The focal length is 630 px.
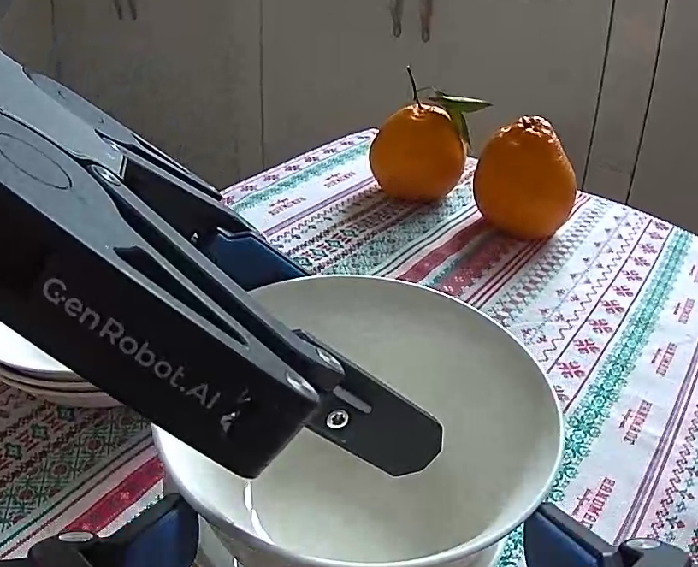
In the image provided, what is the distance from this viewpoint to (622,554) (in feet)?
0.32

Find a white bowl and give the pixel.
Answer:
(402, 371)

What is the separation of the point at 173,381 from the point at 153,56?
165.0cm

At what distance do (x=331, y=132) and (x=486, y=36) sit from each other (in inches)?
16.37

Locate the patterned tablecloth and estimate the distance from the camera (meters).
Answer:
(684, 371), 0.351 meters

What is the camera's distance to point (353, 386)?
0.14m

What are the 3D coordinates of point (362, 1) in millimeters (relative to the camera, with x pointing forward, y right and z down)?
(1165, 23, -556)

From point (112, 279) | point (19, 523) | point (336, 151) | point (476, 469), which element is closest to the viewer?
point (112, 279)

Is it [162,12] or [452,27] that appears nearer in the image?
[452,27]

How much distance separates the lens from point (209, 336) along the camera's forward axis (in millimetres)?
93

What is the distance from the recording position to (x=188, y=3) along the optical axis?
55.22 inches

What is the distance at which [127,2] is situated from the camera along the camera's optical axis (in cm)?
150.6

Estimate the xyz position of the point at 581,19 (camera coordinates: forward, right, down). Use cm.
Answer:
(95.6, 38.2, -45.3)

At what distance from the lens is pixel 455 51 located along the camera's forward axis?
1115mm

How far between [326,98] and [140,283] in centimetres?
129.7

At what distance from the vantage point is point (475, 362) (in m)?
0.18

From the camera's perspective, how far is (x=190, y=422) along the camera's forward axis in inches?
3.76

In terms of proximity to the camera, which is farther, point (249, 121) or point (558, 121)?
point (249, 121)

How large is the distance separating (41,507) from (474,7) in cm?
106.2
